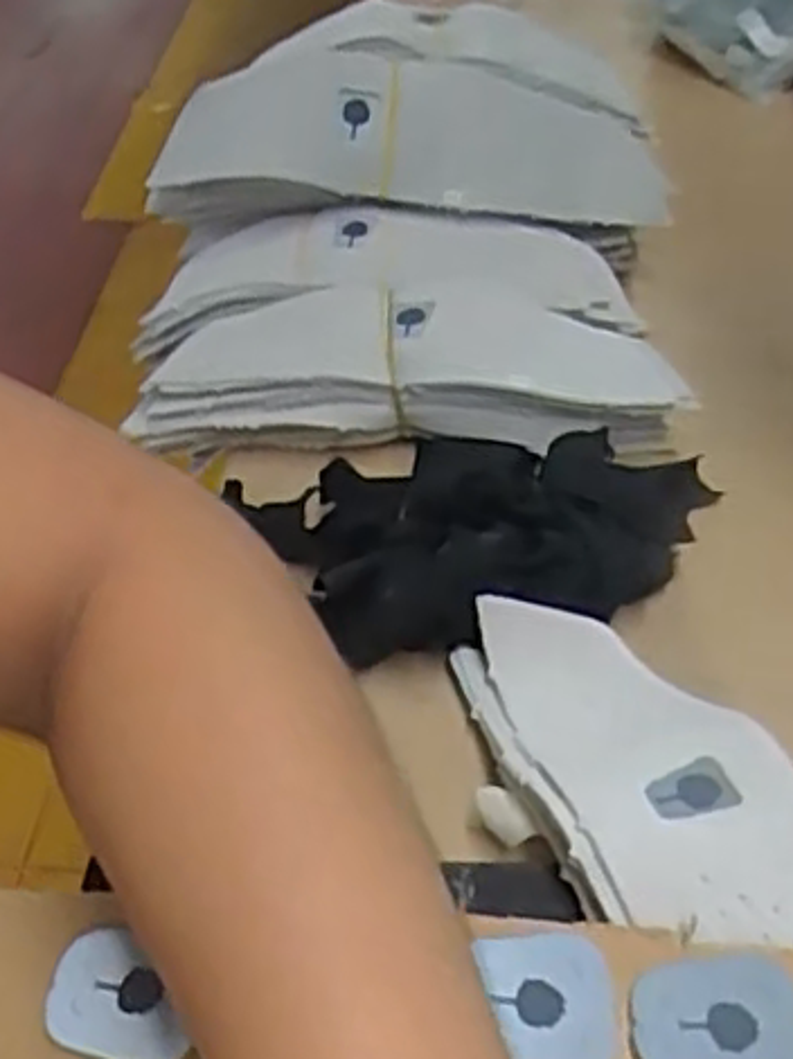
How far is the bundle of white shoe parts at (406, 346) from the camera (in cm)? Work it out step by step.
Edges: (137, 397), (694, 397)
Actual size ≈ 22.9 cm
Size in the image = 694 − 137 = 557 px
Focal length ≈ 1260 px
Depth = focal length × actual size ÷ size in the image = 1260 × 22.9 ÷ 557 = 51.8 cm
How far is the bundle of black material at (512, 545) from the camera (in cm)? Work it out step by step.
Edges: (279, 557), (701, 475)
Actual size ≈ 14.8 cm
Size in the image = √((701 − 279)² + (557 − 475)²) = 430 px
Depth = focal length × actual size ÷ size in the image = 1260 × 14.8 ÷ 430 = 43.4 cm
